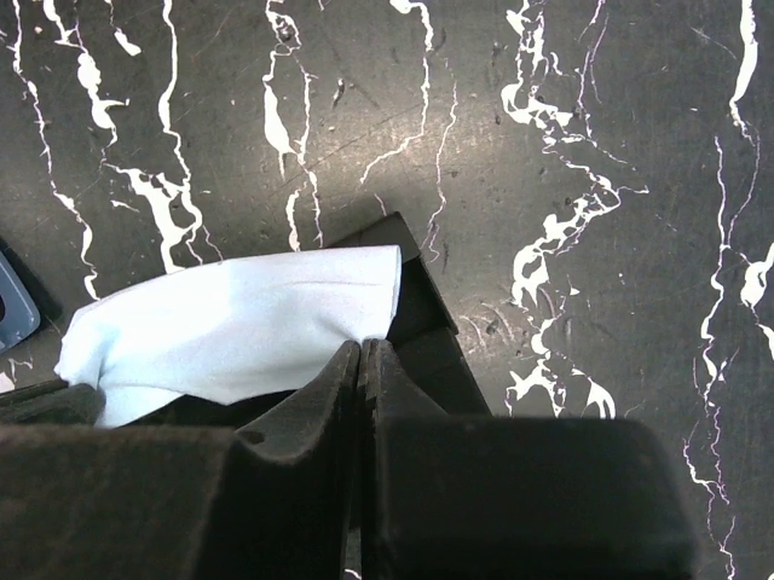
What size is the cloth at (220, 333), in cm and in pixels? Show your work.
Physical span ~ 12.6 cm
Edges: (54, 369), (397, 296)
Span in pixels = sqrt((397 - 54)**2 + (369 - 296)**2) = 351 px
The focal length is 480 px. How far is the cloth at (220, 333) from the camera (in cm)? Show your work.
Distance = focal length * physical span / span in pixels = 480 * 12.6 / 351 = 17.2 cm
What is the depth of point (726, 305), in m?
0.218
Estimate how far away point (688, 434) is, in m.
0.231
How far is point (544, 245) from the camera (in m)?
0.209
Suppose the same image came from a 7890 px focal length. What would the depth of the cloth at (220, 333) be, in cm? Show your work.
Distance = focal length * physical span / span in pixels = 7890 * 12.6 / 351 = 283.2 cm
